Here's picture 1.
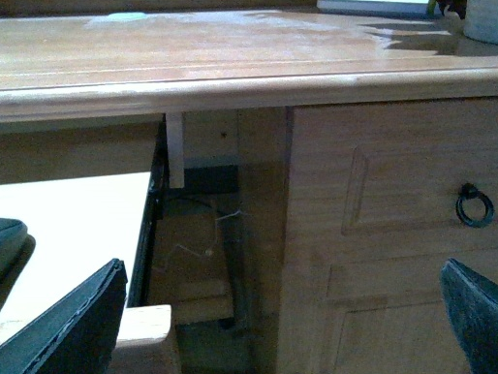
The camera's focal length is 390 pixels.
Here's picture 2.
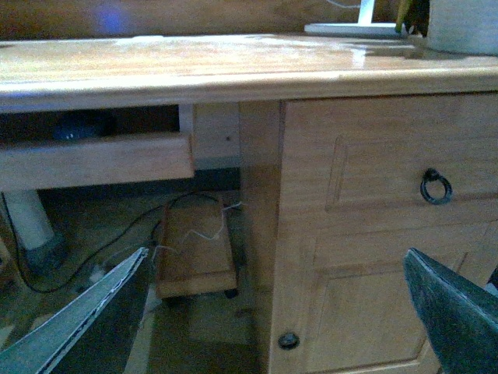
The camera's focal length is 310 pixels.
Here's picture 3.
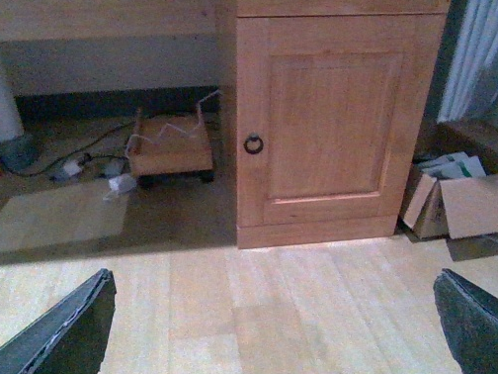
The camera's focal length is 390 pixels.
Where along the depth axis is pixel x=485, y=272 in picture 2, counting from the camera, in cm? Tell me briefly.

Close to 54.6 cm.

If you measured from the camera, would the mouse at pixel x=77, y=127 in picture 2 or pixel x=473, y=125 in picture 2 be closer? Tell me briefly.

The mouse at pixel x=77, y=127 in picture 2, I think.

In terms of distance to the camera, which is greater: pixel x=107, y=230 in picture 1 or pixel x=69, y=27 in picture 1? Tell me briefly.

Pixel x=69, y=27 in picture 1 sits farther back.

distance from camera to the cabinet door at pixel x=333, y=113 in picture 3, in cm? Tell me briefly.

That's 85.6 cm.

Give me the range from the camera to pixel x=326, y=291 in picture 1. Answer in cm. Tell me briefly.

About 48.2 cm from the camera.

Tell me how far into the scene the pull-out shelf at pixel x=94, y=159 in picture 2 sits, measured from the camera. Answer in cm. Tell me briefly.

Looks like 32.4 cm.

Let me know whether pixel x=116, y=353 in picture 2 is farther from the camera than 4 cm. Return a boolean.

True

